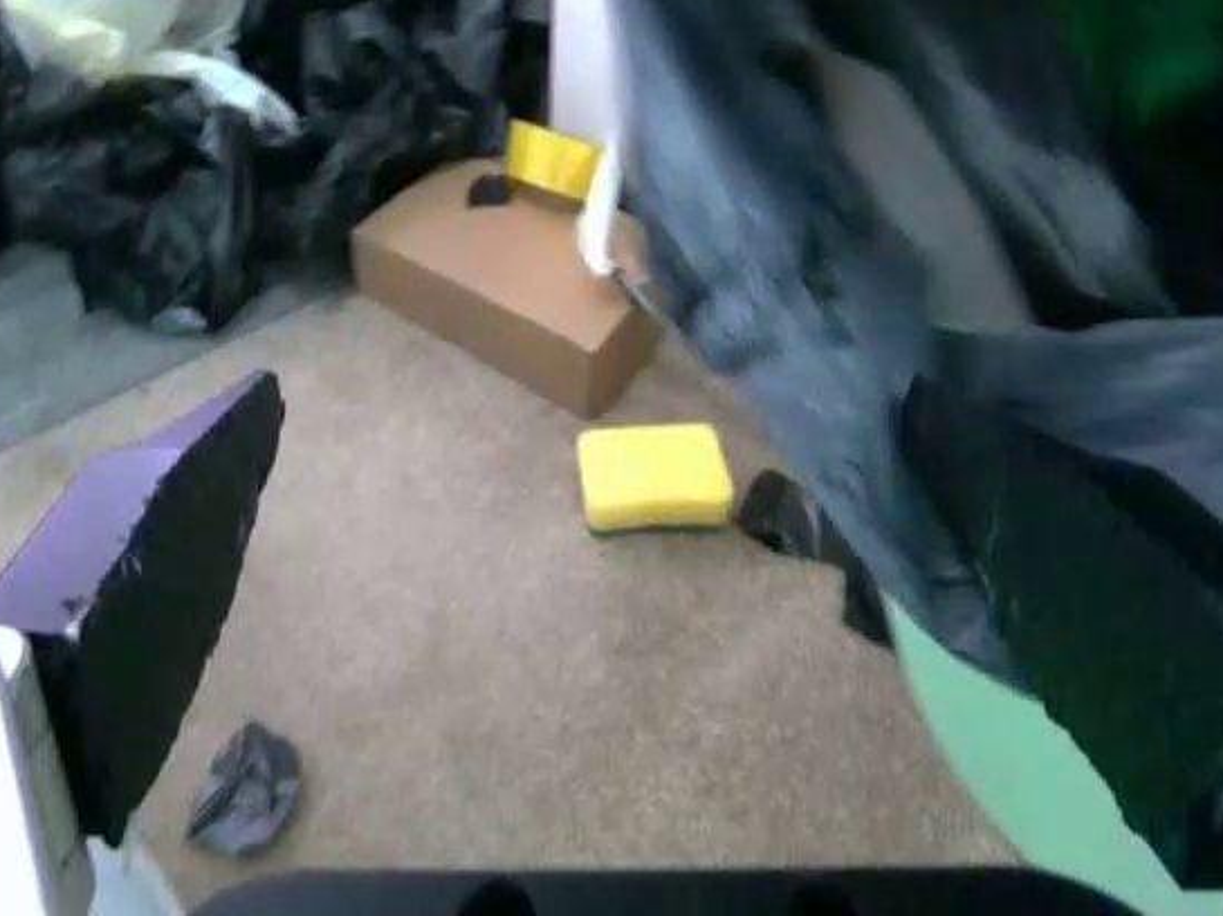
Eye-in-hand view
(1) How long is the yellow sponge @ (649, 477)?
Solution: Around 4.4 inches
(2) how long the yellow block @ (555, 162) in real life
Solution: Around 3.8 inches
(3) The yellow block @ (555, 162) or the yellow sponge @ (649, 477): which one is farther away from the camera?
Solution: The yellow block
